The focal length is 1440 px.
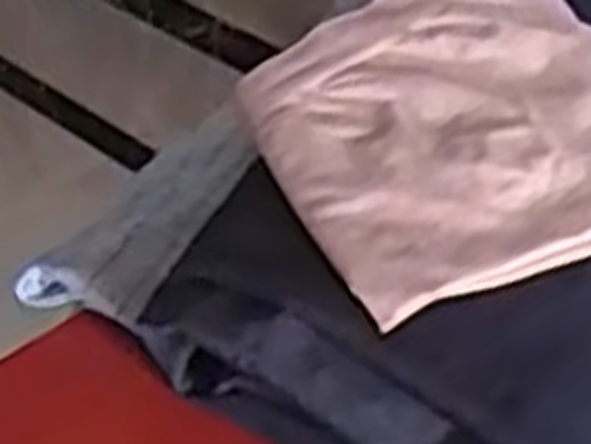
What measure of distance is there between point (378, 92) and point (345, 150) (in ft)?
0.111

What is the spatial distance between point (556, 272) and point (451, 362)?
60mm

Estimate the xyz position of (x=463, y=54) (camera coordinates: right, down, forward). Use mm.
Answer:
(72, -72, 636)

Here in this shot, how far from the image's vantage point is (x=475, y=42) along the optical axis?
63.6 cm

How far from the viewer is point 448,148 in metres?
0.599

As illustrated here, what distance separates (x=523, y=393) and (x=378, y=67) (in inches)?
6.43

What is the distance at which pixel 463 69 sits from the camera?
635 mm

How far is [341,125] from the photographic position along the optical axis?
1.998 feet

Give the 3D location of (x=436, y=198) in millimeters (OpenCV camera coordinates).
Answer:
(55, -9, 585)

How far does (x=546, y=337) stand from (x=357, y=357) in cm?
7.1

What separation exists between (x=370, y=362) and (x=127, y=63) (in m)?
1.721

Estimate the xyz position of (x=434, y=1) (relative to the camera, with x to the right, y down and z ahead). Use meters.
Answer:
(0.060, -0.097, 0.646)

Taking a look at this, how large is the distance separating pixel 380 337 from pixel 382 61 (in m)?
0.138

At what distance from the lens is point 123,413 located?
1.928ft

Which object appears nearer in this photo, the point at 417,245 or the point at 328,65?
the point at 417,245

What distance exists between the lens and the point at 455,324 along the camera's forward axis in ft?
1.845

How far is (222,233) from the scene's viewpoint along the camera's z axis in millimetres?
607

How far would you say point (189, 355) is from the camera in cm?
59.8

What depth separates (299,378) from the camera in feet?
1.816
